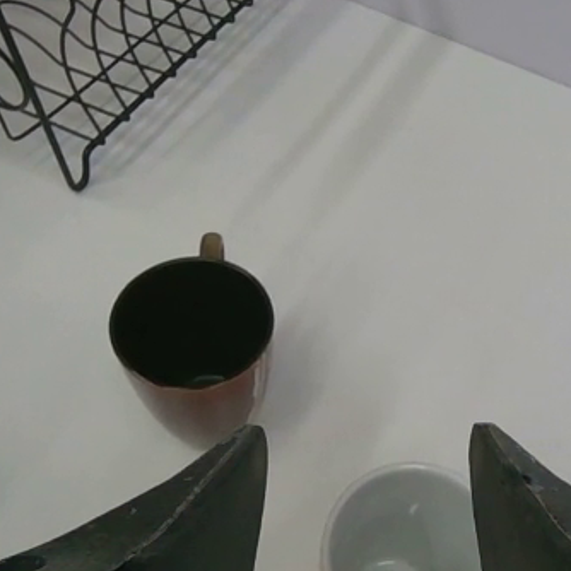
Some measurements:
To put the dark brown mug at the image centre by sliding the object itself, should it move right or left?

Right

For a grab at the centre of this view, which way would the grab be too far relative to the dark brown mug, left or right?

Right

